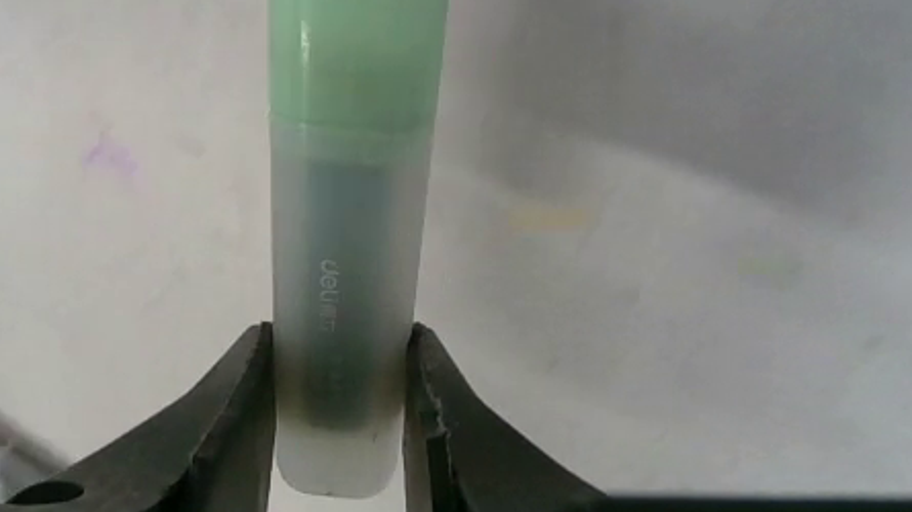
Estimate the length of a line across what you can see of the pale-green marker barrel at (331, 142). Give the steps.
Real size ≈ 2.3 cm
Endpoints: (271, 142), (431, 142)
Size in the image = 431 - 271 = 160 px
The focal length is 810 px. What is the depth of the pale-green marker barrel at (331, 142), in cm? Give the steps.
Depth = focal length × real size / size in the image = 810 × 2.3 / 160 = 11.6 cm
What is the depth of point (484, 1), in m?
0.190
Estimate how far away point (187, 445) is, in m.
0.090
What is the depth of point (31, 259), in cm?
33.4
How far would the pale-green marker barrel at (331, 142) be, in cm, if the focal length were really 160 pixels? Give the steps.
Depth = focal length × real size / size in the image = 160 × 2.3 / 160 = 2.3 cm
